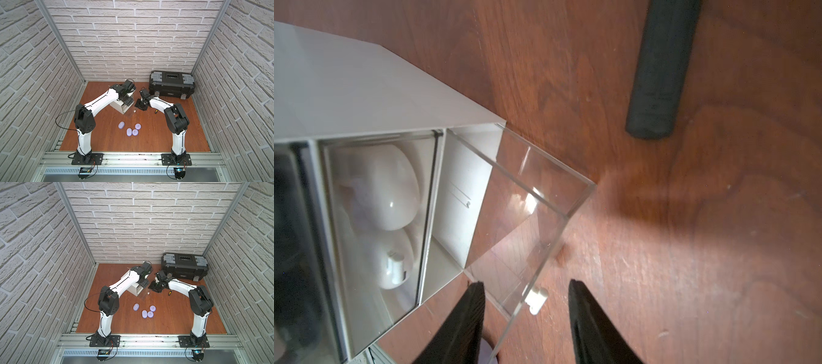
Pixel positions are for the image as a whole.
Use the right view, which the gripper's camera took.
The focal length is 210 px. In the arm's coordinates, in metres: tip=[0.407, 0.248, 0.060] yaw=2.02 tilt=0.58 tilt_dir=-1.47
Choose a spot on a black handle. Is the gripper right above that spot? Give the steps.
Black handle: pixel (654, 78)
Where the gripper would land: (569, 242)
Error right in the image ~ 0.035 m
Error up in the image ~ 0.090 m
Image right, in the arm's axes = (cos(yaw), sin(yaw)) = (cos(2.02), sin(2.02)) = (-0.434, 0.901)
Image up, in the arm's axes = (-sin(yaw), cos(yaw)) = (-0.901, -0.434)
Move = error right * image right + error up * image up = 0.035 * (-0.434, 0.901) + 0.090 * (-0.901, -0.434) = (-0.096, -0.008) m
New position = tip + move = (0.407, 0.248) + (-0.096, -0.008) = (0.311, 0.240) m
Length of the move = sqrt((-0.096)**2 + (-0.008)**2) = 0.096 m
Lined up (within 0.02 m)? 0.096 >= 0.02, so no
